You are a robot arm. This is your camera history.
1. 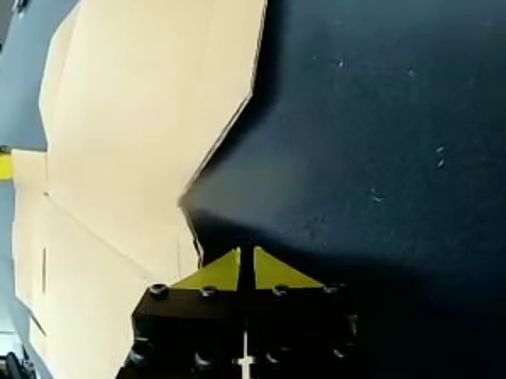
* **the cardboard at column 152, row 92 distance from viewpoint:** 6 in
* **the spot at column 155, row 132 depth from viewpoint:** 6 in
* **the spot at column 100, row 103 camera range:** 8 in
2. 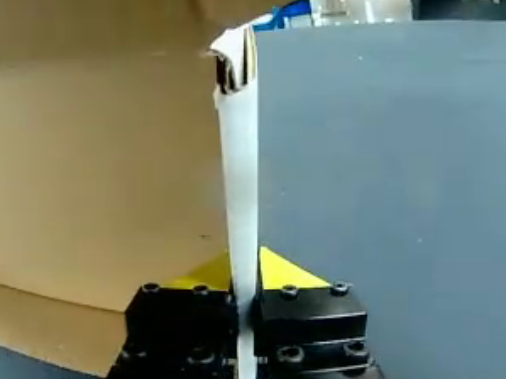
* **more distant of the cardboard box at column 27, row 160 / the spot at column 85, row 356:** the spot at column 85, row 356
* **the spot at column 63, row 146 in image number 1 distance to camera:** 10 in
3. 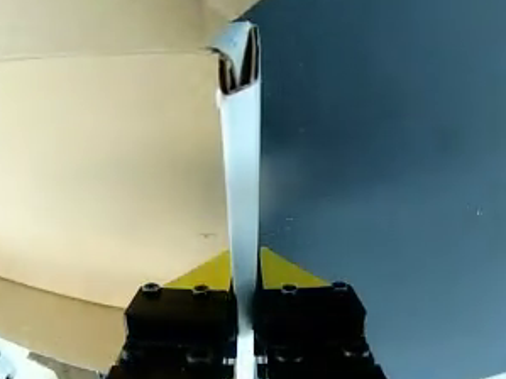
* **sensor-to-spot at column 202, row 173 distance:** 4 in
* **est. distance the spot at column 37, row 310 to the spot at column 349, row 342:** 6 in
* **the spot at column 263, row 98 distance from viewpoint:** 6 in
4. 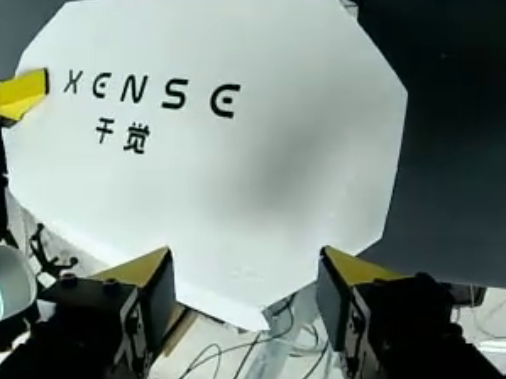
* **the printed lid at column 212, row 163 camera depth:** 6 in
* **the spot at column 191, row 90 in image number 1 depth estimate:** 6 in
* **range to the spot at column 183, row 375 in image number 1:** 3 in
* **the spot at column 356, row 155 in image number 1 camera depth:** 4 in
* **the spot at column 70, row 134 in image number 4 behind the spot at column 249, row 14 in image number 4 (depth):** 1 in
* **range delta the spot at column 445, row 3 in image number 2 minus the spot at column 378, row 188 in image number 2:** 44 in
